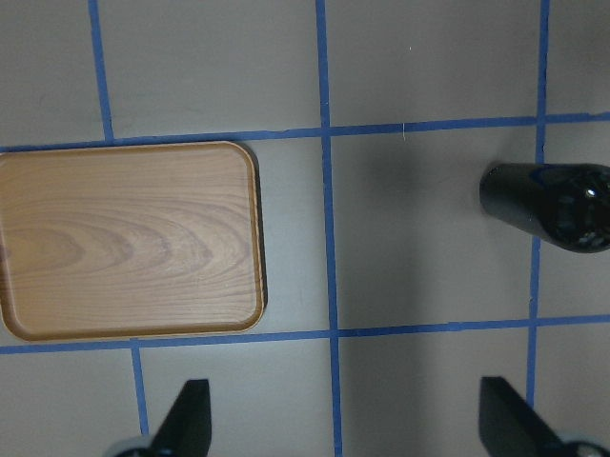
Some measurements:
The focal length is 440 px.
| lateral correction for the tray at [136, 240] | left |
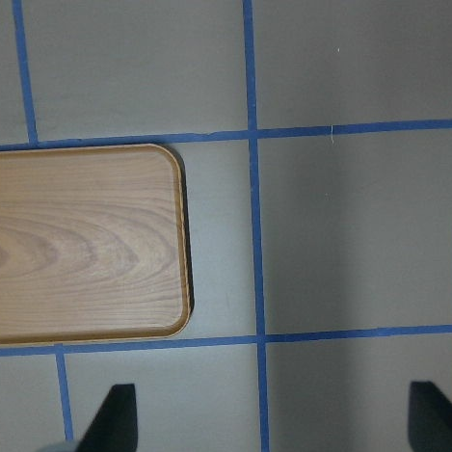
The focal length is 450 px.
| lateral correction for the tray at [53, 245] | left |
